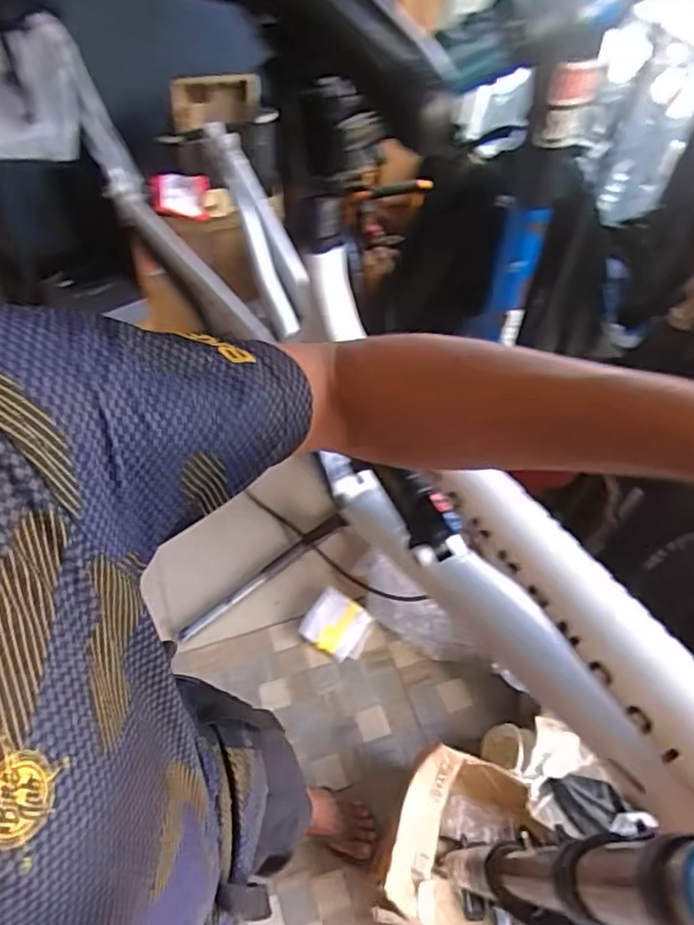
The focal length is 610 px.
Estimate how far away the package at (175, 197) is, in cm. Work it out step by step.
Edge pixels: (150, 189), (208, 189)
Actual size: about 16.0 cm
Size in the image = 208 - 150 = 58 px
Distance from the camera = focal length * actual size / size in the image = 610 * 16.0 / 58 = 168.3 cm
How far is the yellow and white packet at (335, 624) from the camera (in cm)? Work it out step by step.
Edge pixels: (305, 614), (361, 652)
Actual size: about 16.6 cm
Size in the image = sqrt((361 - 305)^2 + (652 - 614)^2) = 68 px
Distance from the camera = focal length * actual size / size in the image = 610 * 16.6 / 68 = 148.9 cm
